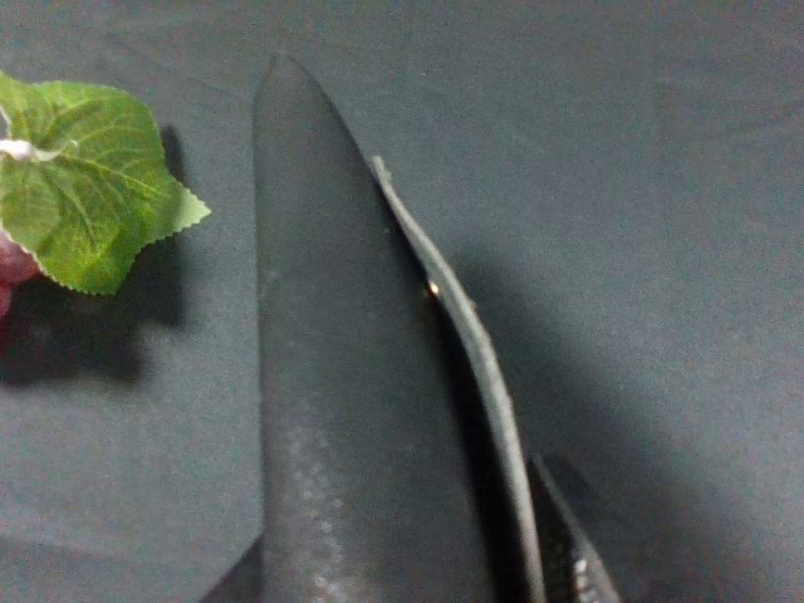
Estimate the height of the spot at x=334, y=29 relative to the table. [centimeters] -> It's 0.0 cm up.
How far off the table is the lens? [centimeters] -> The camera is at 24.5 cm.
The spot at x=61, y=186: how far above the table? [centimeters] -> Its height is 4.2 cm.
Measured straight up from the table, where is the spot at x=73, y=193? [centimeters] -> Its height is 3.8 cm.
